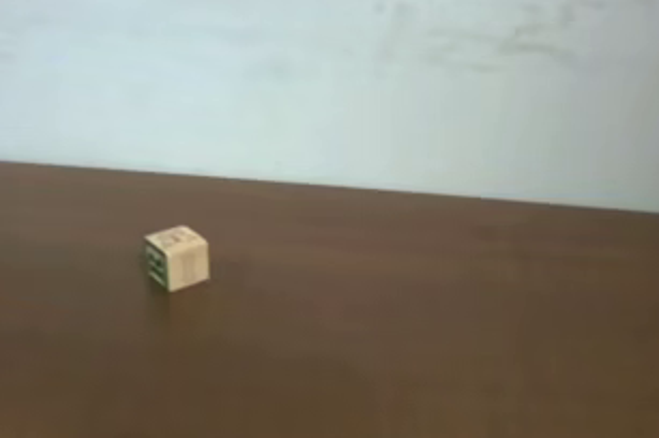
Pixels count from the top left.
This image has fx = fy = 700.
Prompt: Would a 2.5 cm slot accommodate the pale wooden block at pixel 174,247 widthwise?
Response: No

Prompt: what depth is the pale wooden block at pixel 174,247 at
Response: 45.5 cm

